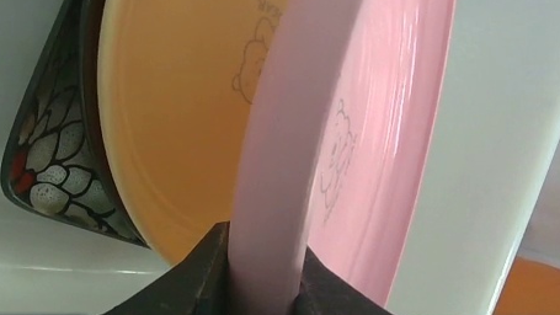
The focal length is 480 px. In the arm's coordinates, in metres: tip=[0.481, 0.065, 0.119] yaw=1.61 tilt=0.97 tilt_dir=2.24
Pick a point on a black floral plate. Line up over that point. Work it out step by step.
Black floral plate: at (54, 176)
Where the gripper would land: (166, 200)
Error right in the picture ≈ -0.024 m
Error up in the picture ≈ 0.008 m
Picture right, in the arm's axes = (cos(yaw), sin(yaw)) = (cos(1.61), sin(1.61)) = (-0.039, 0.999)
Picture up, in the arm's axes = (-sin(yaw), cos(yaw)) = (-0.999, -0.039)
Move = error right * picture right + error up * picture up = -0.024 * (-0.039, 0.999) + 0.008 * (-0.999, -0.039) = (-0.007, -0.024) m
Target = tip + move = (0.481, 0.065) + (-0.007, -0.024) = (0.474, 0.041) m
Distance to move = sqrt((-0.007)^2 + (-0.024)^2) = 0.025 m
Lined up before the move (within 0.02 m)? 0.025 >= 0.02, so no
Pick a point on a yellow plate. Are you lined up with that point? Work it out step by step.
Yellow plate: at (166, 160)
Where the gripper would land: (166, 200)
Error right in the picture ≈ 0.003 m
Error up in the picture ≈ 0.015 m
Picture right, in the arm's axes = (cos(yaw), sin(yaw)) = (cos(1.61), sin(1.61)) = (-0.039, 0.999)
Picture up, in the arm's axes = (-sin(yaw), cos(yaw)) = (-0.999, -0.039)
Move = error right * picture right + error up * picture up = 0.003 * (-0.039, 0.999) + 0.015 * (-0.999, -0.039) = (-0.015, 0.002) m
Target = tip + move = (0.481, 0.065) + (-0.015, 0.002) = (0.466, 0.067) m
Distance to move = sqrt((-0.015)^2 + 0.002^2) = 0.015 m
Lined up (within 0.02 m)? 0.015 < 0.02, so yes
